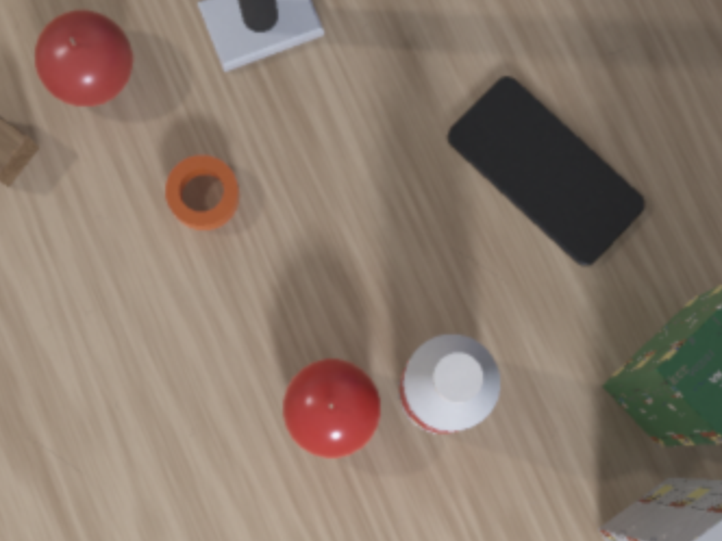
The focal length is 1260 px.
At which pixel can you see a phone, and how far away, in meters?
[546, 170], 0.924 meters

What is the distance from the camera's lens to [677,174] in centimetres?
93.3

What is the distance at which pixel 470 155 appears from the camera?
925 mm

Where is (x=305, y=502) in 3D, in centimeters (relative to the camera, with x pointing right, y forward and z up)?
(-3.9, 89.5, -16.4)

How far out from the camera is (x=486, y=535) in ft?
2.929

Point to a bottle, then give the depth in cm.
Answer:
(449, 385), 76.7 cm

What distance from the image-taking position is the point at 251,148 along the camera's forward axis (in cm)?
93.3

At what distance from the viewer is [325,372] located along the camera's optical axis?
85.3 cm

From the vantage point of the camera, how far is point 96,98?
898 millimetres

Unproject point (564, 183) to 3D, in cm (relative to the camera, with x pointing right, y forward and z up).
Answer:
(14.9, 92.3, 6.4)

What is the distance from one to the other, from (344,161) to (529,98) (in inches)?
5.71

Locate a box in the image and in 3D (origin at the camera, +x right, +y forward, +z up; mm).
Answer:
(718, 361), at (213, 749, -54)

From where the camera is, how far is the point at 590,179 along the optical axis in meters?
0.924

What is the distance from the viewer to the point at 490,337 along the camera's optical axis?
914mm
